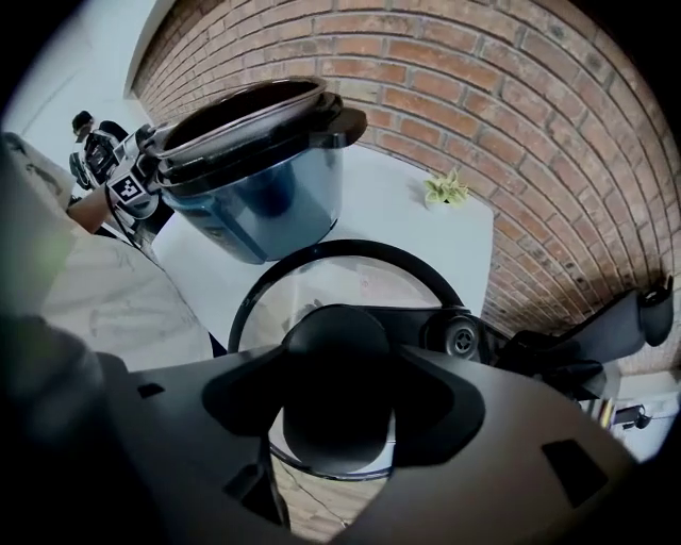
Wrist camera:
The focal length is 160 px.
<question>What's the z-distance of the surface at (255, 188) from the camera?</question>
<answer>It's roughly 0.121 metres from the lens.</answer>
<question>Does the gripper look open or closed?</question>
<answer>The gripper looks closed on the dark knob of the round clear lid.</answer>
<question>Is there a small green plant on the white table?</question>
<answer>Yes, a small green plant sits on the table near the brick wall.</answer>
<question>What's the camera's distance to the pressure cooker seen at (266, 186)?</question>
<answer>0.125 metres.</answer>
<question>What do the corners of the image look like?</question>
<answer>The corners are dark, with black shading around the round wide-angle view.</answer>
